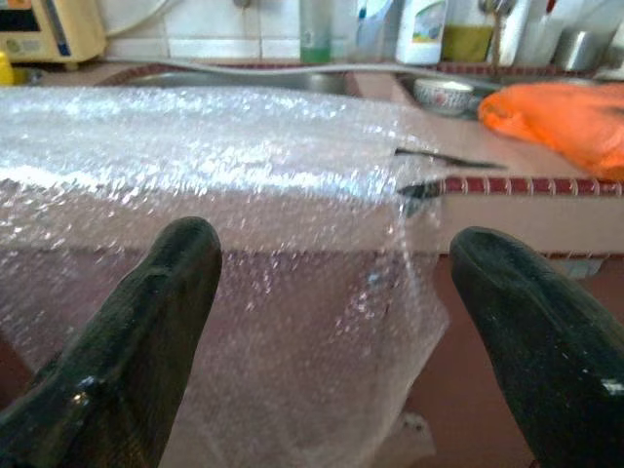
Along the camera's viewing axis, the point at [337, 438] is 51.3 cm out.
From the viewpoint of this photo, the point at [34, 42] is 63.5 cm away.
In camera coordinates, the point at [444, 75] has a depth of 69.8 cm.
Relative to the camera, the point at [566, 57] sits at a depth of 72.1 cm.
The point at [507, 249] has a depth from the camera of 8.7 cm.
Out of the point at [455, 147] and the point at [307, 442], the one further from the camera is the point at [307, 442].
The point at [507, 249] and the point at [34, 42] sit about 80.2 cm from each other.
